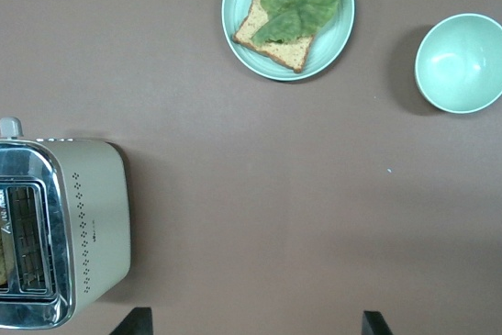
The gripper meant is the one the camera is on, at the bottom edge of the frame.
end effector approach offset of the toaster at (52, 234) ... 28.9 centimeters
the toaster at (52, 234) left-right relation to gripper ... Left
